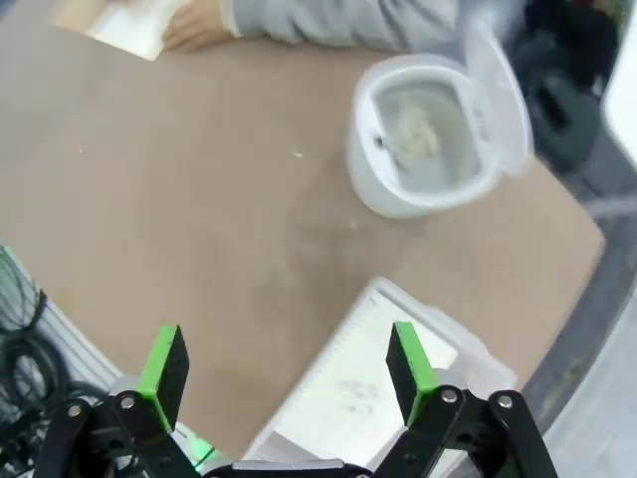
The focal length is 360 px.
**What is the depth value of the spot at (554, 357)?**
52.5 in

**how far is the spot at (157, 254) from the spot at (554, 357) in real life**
63.9 in

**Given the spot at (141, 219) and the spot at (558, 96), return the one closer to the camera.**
the spot at (141, 219)

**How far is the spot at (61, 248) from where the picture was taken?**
17.3 in

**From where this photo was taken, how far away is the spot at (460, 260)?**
17.4 in

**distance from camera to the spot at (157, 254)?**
17.3 in

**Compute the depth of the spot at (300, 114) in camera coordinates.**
17.3 in

